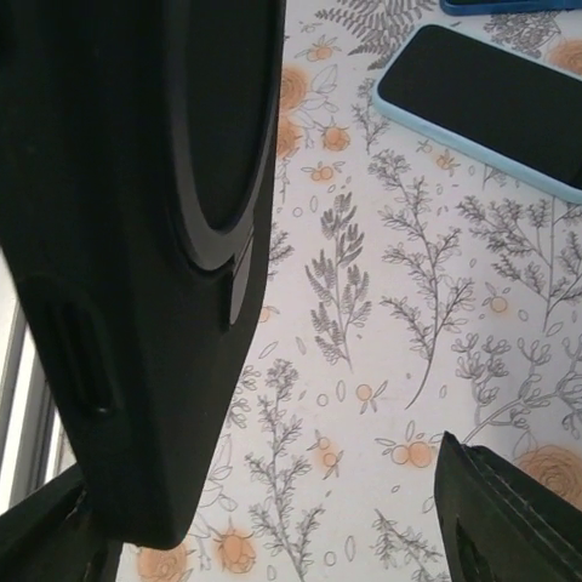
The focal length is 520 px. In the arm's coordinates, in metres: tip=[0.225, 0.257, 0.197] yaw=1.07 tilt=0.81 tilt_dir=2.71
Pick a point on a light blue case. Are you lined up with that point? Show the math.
Light blue case: at (509, 107)
Going straight down, the gripper lands at: (324, 488)
Gap right in the image ≈ 0.120 m
Gap up in the image ≈ 0.215 m
Image right, in the arm's axes = (cos(yaw), sin(yaw)) = (cos(1.07), sin(1.07)) = (0.480, 0.877)
Image up, in the arm's axes = (-sin(yaw), cos(yaw)) = (-0.877, 0.480)
Move = gap right × image right + gap up × image up = 0.120 × (0.480, 0.877) + 0.215 × (-0.877, 0.480) = (-0.131, 0.208) m
Target = tip + move = (0.225, 0.257) + (-0.131, 0.208) = (0.094, 0.465) m
Distance to move = √((-0.131)² + 0.208²) = 0.246 m
Lined up (within 0.02 m)? 0.246 ≥ 0.02, so no
